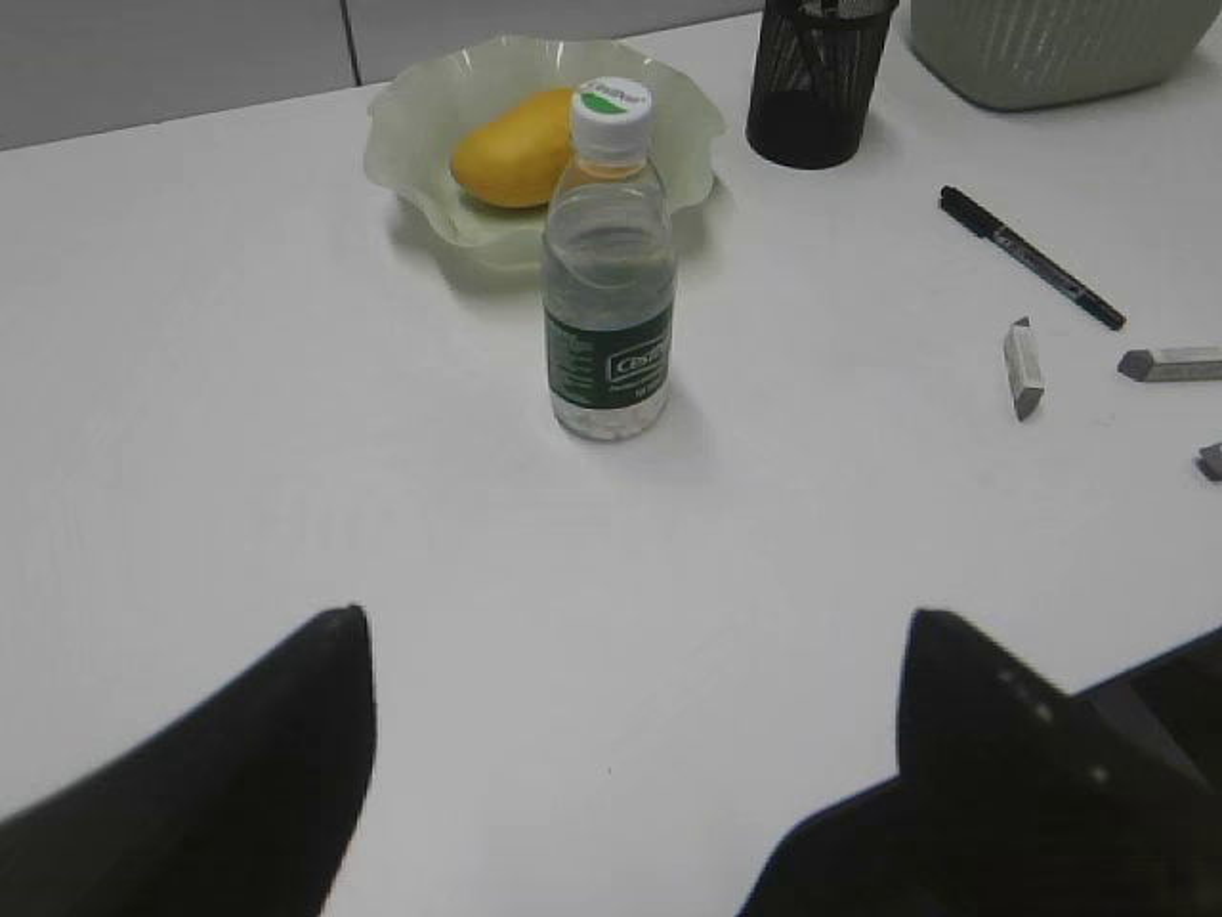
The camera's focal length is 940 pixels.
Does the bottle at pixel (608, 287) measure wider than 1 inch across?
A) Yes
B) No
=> A) Yes
